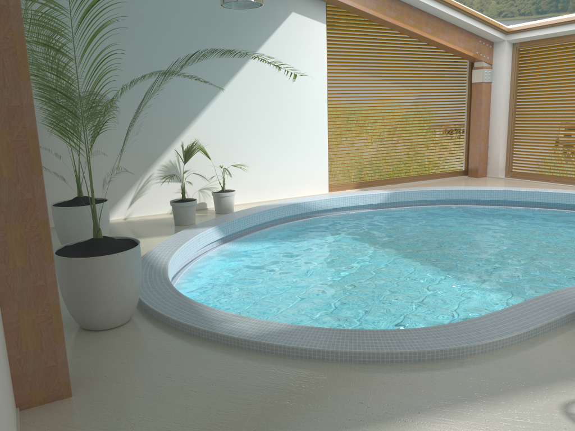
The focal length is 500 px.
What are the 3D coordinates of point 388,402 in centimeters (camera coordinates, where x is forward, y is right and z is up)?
(288, 58, -108)

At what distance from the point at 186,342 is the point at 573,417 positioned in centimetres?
252

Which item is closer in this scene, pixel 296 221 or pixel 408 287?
pixel 408 287

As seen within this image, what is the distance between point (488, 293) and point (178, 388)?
3503 mm

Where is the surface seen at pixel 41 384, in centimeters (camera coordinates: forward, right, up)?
(294, -145, -100)

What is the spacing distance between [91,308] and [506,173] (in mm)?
10392

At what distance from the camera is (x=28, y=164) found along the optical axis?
8.91 feet

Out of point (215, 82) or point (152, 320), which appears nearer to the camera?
point (152, 320)

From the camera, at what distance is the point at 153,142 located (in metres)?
8.25

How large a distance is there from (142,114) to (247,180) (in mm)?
2203

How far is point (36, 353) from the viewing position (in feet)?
9.50

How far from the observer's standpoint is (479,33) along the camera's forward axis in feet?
35.7

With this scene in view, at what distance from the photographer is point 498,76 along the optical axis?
36.9 feet

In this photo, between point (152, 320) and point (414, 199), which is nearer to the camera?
point (152, 320)

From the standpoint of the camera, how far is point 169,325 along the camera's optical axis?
400 cm

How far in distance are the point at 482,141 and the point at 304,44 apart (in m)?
5.04

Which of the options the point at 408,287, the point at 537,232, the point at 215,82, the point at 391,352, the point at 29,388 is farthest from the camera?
the point at 215,82

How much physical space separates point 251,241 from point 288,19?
4269 millimetres

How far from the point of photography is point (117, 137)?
796cm

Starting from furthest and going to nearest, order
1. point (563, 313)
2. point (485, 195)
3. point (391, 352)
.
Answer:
point (485, 195) > point (563, 313) > point (391, 352)

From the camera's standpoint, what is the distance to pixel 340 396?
2953 millimetres

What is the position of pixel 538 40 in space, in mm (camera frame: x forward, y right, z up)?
(10557, 5315, 3720)

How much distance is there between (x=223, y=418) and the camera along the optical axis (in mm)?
2771
